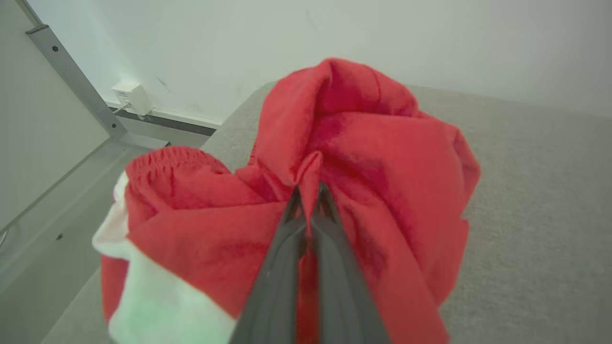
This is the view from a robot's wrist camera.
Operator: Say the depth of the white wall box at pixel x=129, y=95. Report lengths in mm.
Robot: 665 millimeters
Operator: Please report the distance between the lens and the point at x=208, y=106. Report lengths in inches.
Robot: 25.8 inches
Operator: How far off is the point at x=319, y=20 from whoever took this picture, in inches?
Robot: 16.1 inches
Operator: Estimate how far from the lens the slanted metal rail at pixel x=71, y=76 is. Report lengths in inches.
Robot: 21.0 inches
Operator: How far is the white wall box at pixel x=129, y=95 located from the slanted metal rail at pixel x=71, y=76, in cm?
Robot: 14.2 centimeters
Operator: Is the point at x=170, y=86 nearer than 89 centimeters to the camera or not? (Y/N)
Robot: Y
